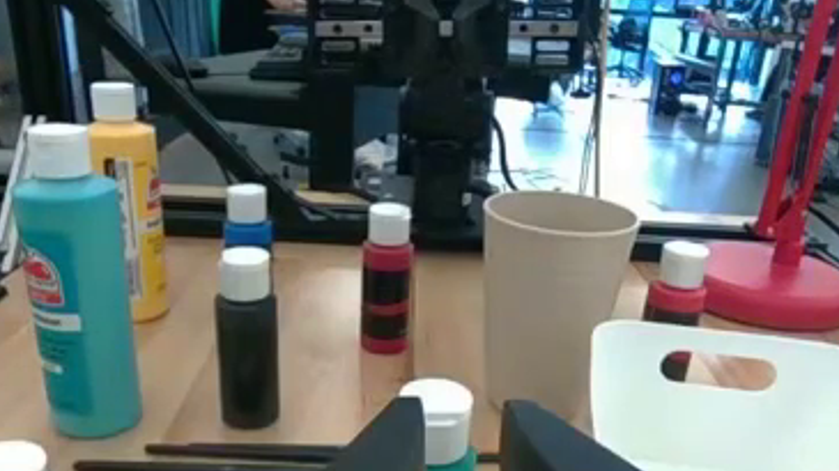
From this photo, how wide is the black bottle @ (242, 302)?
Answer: 1.2 inches
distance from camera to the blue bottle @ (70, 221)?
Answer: 13.8 inches
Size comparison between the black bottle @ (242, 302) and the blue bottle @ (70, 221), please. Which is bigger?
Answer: the blue bottle
